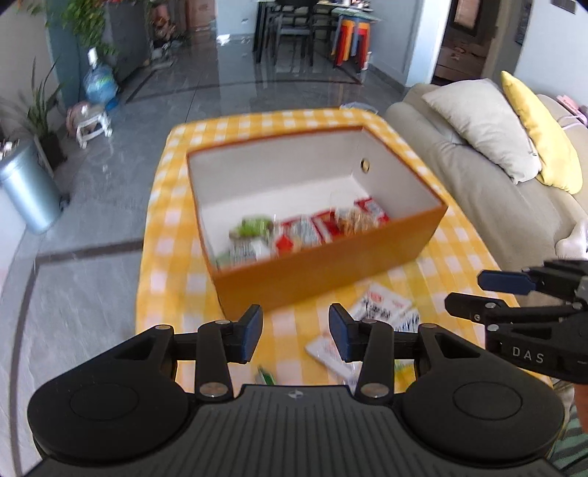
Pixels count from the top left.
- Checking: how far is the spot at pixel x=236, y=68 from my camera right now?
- 224.0 centimetres
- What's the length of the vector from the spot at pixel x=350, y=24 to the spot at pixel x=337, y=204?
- 251.7 centimetres
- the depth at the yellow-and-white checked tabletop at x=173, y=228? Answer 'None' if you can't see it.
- 39.9 centimetres
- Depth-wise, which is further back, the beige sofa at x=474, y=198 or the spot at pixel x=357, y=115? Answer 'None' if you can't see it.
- the spot at pixel x=357, y=115
